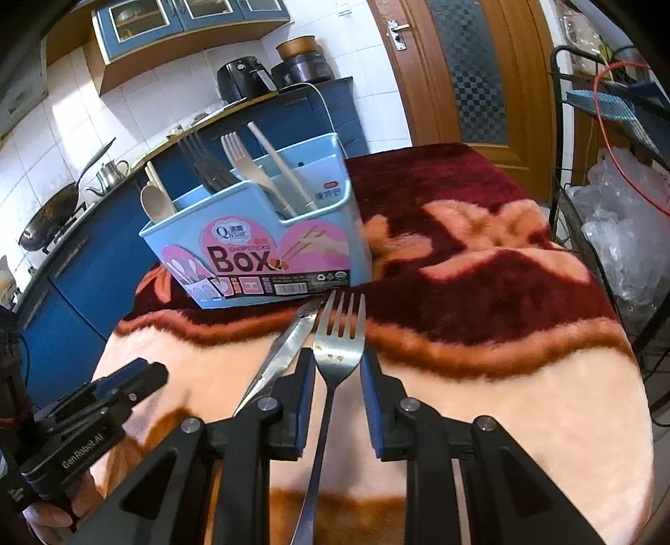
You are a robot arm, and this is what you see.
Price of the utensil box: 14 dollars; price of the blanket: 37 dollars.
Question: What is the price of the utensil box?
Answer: 14 dollars

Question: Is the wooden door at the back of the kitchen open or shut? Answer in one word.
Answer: Shut

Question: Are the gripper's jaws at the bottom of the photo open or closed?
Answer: The gripper's jaws are open.

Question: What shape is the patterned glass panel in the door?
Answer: It is a tall, narrow panel, roughly rectangular.

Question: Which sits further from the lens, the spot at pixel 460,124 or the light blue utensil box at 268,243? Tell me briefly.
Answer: The spot at pixel 460,124 is further away.

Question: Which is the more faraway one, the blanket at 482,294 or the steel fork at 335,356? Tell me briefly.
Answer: It would be the blanket.

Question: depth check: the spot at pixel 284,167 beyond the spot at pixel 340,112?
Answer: No.

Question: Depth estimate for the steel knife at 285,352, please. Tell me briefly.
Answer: It's roughly 17.1 centimeters from the lens.

